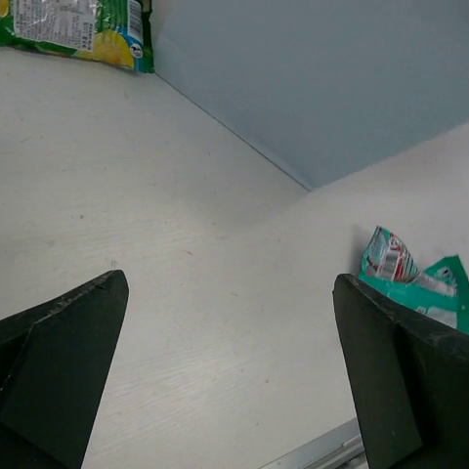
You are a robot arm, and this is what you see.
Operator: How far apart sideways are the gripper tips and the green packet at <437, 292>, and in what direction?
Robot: That's 22.1 cm right.
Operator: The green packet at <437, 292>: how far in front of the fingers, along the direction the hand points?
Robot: 14.1 cm or so.
